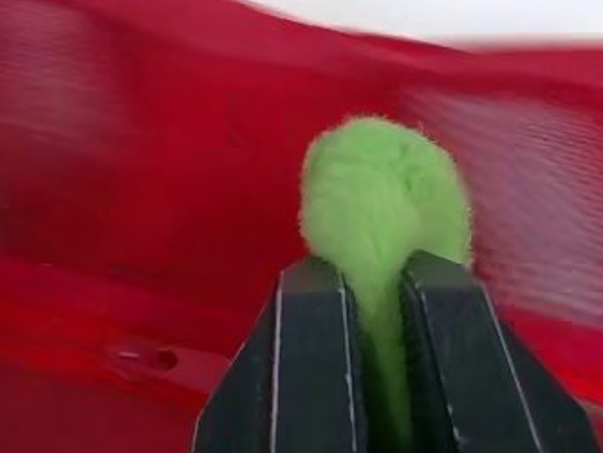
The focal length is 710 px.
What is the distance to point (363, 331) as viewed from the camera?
78 mm

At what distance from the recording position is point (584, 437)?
0.06 metres

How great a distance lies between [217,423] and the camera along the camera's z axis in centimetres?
6.4

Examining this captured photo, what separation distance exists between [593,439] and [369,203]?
0.123ft

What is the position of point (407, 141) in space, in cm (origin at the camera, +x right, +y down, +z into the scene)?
(1.4, -1.1, 9.6)

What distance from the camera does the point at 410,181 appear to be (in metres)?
0.09

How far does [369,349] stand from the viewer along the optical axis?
0.08m

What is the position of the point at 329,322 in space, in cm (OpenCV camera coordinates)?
(0.3, 1.0, 7.1)

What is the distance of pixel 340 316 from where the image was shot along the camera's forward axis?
0.07m

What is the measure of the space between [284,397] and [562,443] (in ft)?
0.08

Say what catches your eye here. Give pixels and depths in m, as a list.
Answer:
- green puff (383, 186): 0.089 m

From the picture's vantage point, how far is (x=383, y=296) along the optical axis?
80 millimetres

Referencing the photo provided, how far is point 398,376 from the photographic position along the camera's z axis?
2.90 inches
